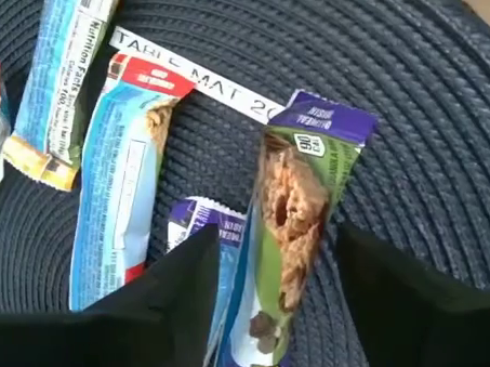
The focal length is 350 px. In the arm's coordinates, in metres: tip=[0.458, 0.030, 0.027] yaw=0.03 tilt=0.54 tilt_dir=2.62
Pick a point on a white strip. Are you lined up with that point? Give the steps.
White strip: pixel (215, 87)
Where the gripper would land: (305, 218)
Gap right in the image ~ -0.035 m
Gap up in the image ~ 0.051 m
Image right, in the arm's axes = (cos(yaw), sin(yaw)) = (cos(0.03), sin(0.03)) = (1.000, 0.030)
Image up, in the arm's axes = (-sin(yaw), cos(yaw)) = (-0.030, 1.000)
Move = gap right * image right + gap up * image up = -0.035 * (1.000, 0.030) + 0.051 * (-0.030, 1.000) = (-0.037, 0.050) m
Target = tip + move = (0.458, 0.030) + (-0.037, 0.050) = (0.421, 0.080) m
Length of the move = sqrt((-0.037)**2 + 0.050**2) = 0.062 m
Lined up (within 0.02 m)? 0.062 >= 0.02, so no
